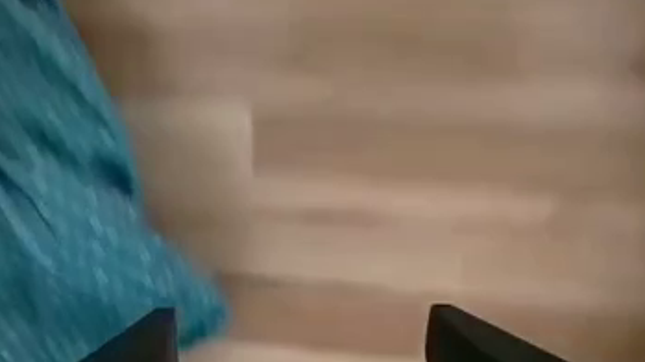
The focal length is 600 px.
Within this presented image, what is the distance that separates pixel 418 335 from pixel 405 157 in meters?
0.10

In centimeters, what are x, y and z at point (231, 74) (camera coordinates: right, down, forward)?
(-4.0, -4.6, 26.4)

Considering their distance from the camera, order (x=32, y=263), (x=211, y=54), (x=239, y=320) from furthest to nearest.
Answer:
(x=239, y=320) > (x=211, y=54) > (x=32, y=263)

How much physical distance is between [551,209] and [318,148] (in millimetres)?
105

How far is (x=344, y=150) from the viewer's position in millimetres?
272

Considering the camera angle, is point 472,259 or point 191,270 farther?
point 472,259

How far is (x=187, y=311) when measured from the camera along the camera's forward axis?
0.24 meters

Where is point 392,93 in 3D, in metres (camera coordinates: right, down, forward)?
(0.029, -0.036, 0.260)

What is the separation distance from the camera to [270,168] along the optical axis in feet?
0.92

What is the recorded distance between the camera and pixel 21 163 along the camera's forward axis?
8.28 inches

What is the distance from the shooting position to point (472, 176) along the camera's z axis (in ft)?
0.89

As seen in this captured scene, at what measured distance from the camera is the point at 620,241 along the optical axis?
0.28 meters

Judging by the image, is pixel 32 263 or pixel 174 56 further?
pixel 174 56

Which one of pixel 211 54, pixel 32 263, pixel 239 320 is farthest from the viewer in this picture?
pixel 239 320

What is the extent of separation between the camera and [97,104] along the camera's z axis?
228mm

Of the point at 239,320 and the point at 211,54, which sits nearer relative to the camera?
the point at 211,54

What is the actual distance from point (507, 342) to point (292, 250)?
20.9 centimetres

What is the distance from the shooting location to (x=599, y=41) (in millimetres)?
244

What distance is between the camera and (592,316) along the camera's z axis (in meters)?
0.29

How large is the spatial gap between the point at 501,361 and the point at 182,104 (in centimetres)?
21.7

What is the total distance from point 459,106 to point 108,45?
155mm

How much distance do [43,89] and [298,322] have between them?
0.556 ft

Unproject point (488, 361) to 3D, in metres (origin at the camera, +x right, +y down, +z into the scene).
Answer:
(0.023, 0.025, 0.083)
